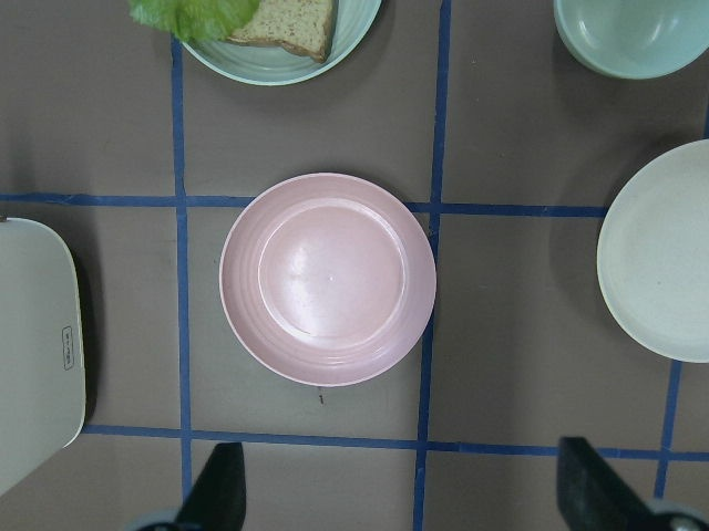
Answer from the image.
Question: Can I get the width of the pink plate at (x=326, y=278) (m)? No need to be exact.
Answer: 0.20

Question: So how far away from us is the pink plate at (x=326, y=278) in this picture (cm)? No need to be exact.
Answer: 50

